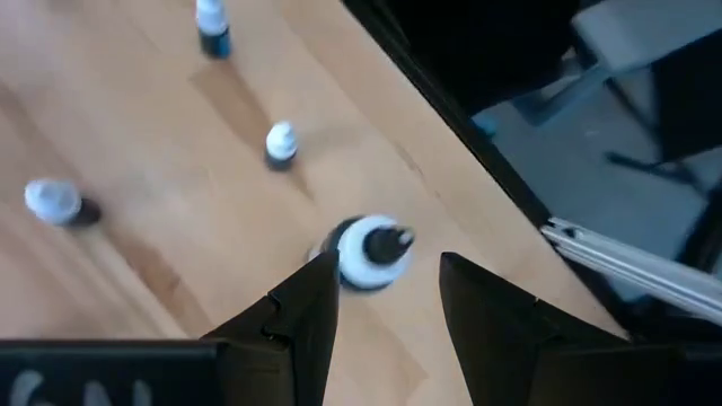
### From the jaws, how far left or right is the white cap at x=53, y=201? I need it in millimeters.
150 mm to the left

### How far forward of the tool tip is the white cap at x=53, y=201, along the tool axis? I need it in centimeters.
5.7 cm

